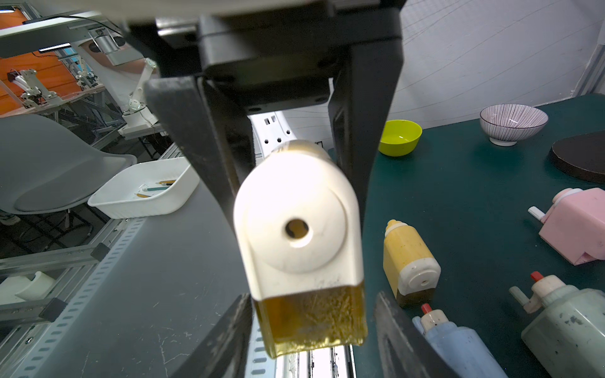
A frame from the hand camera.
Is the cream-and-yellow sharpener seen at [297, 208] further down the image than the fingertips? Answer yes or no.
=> No
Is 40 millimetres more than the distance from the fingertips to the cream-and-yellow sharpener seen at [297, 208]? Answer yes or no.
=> No
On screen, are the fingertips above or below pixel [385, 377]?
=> Above
